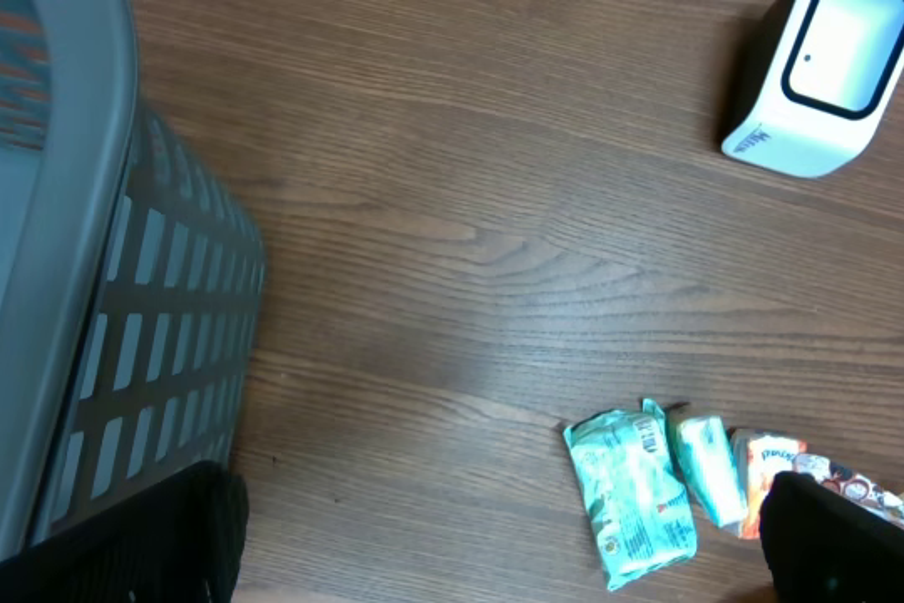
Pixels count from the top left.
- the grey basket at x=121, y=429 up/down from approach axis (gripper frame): 4.8 cm down
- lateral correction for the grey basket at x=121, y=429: left
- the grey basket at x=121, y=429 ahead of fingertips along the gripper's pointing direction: 7.6 cm
